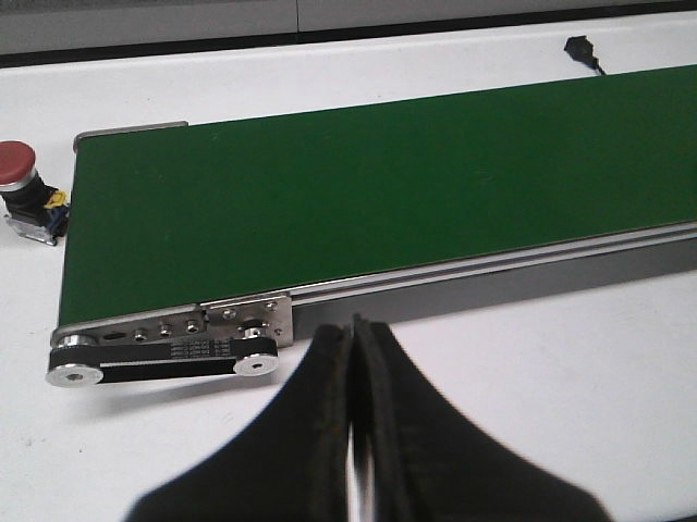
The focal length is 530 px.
If I'm looking through this camera, how far away is the spot at [136, 232]?
A: 33.5 cm
B: 65.2 cm
=> A
I'd like the distance from the camera to the spot at [345, 227].
A: 17.6 cm
B: 9.0 cm
C: 66.7 cm
D: 34.2 cm
=> D
Please report the distance between the lens and the spot at [460, 89].
A: 87.8 cm
B: 53.1 cm
=> B
Tell me the distance from the viewpoint to the spot at [585, 235].
A: 34.1 cm
B: 17.7 cm
=> A
At what distance from the camera does the spot at [578, 189] appear?
A: 54.5 cm
B: 81.3 cm
C: 36.5 cm
=> C
Say how far the spot at [460, 89] is from the spot at [305, 338].
A: 117.4 cm
B: 59.7 cm
C: 30.3 cm
D: 230.9 cm
=> C
